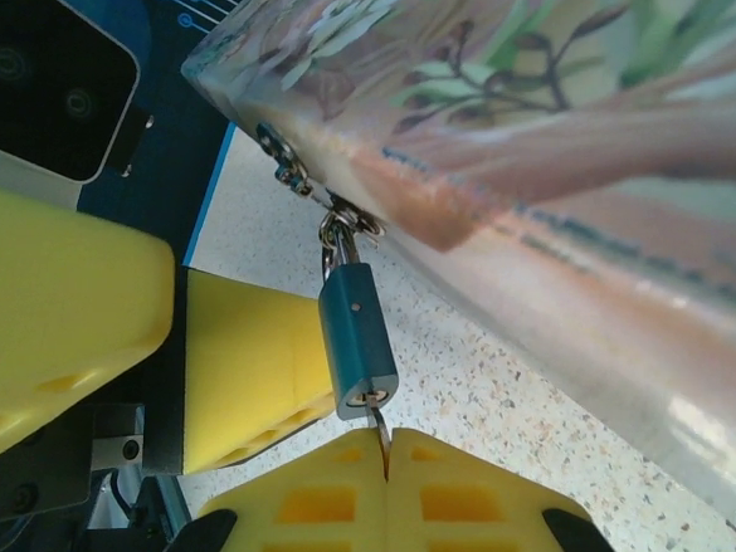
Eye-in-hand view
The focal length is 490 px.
depth check: point (126, 23) vs the key at (380, 421), which is farther
Tell me briefly.
Point (126, 23), it's more distant.
From the camera, how far is point (380, 278) in centimetres? Tell me briefly.
Estimated at 29.6 cm.
Where along the depth axis is point (400, 298), counting from the camera in centimetres? Tell me briefly.
27.6 cm.
Say the depth of point (169, 166). In centimetres, please. Tell me briefly.
It's about 70.0 cm away.
